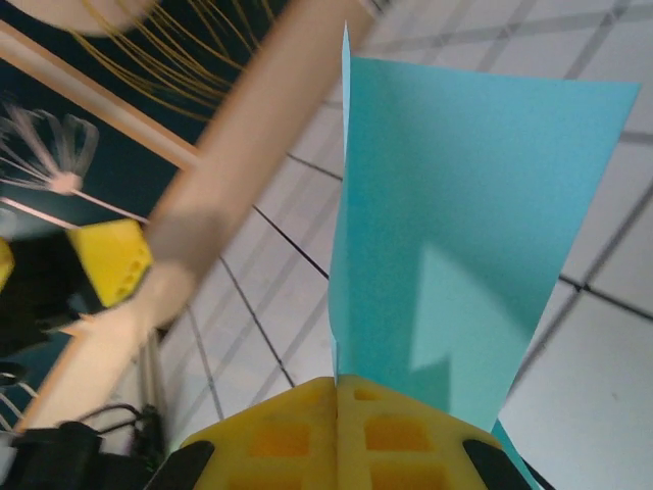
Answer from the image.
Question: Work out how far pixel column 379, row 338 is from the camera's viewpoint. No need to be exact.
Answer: It's 12cm away.

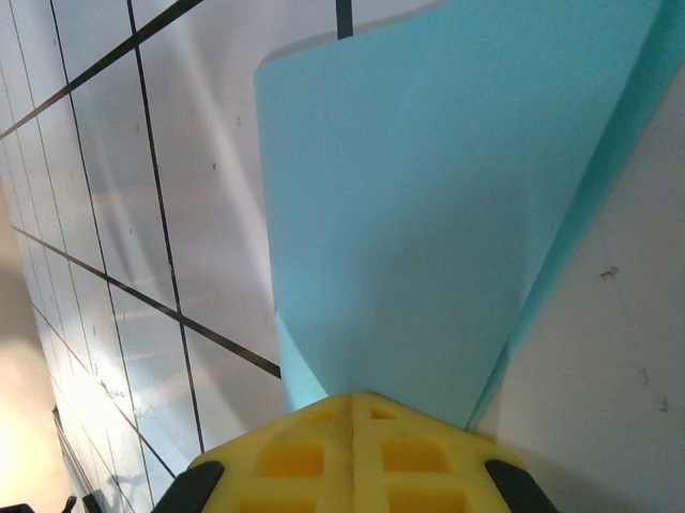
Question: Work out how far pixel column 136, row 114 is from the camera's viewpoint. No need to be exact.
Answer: It's 15cm away.

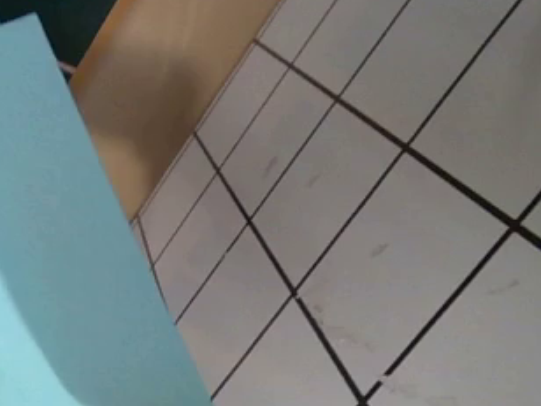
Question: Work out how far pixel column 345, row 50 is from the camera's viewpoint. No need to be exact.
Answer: It's 49cm away.

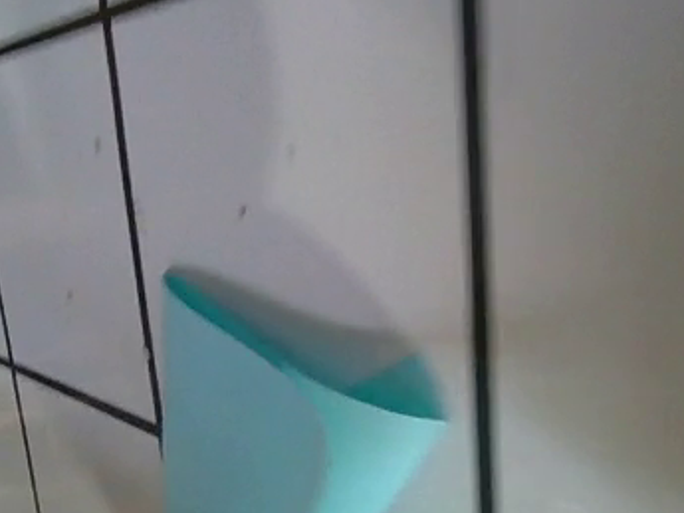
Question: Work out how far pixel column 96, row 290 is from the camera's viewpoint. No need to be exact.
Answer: It's 21cm away.

